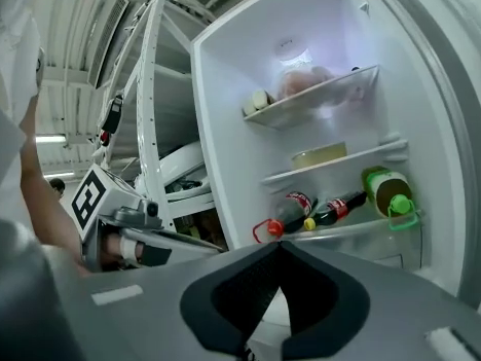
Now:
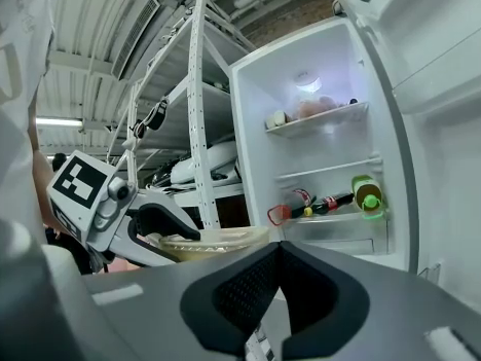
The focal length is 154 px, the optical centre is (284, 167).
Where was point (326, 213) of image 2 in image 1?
[334, 223]
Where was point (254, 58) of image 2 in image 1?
[219, 24]
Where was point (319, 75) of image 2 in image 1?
[307, 45]
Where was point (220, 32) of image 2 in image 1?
[188, 15]
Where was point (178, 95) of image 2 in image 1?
[131, 85]
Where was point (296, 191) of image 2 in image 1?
[291, 196]
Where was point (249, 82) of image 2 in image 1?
[216, 59]
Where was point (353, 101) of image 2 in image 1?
[355, 69]
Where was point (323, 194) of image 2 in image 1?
[327, 198]
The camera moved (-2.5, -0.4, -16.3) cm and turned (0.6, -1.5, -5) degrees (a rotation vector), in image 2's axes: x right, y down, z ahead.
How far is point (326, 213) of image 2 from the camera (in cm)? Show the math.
Match in image 1: (334, 223)
Lens distortion: small
Corrected for the turn = (334, 223) rotated by (-0.6, 1.5, 5) degrees = (333, 230)
Parallax in y = 230 - 213 = 17 px
Pixels from centre = 230 - 167 = 63 px
Depth = (focal length * move down - pixels from centre * move ahead) / parallax = (154 * (-0.4) - 63 * (-16.3)) / 17 = (-61.6 - (-1026.9)) / 17 = 965.3 / 17 = 56.8 cm
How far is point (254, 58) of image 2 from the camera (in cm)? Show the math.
Match in image 1: (219, 24)
Lens distortion: too large to triangulate
Estimated depth: about 48.2 cm
